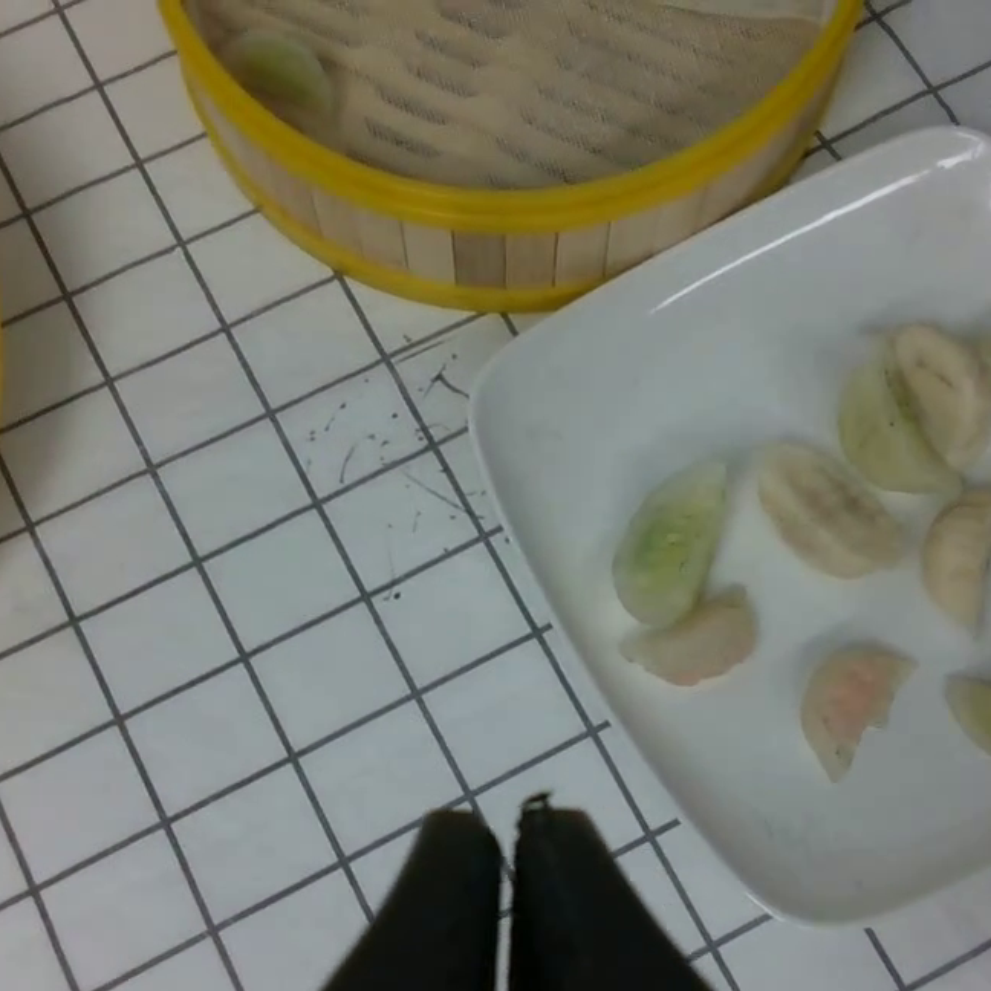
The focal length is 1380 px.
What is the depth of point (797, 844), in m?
0.45
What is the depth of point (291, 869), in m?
0.46
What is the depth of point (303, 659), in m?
0.48
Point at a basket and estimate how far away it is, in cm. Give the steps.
Location: (467, 231)
Edges: (220, 155), (802, 155)
Size in pixels = 802 - 220 = 582 px
Physical size ≈ 21.2 cm
Distance = focal length * physical size / size in pixels = 1380 * 21.2 / 582 = 50.3 cm
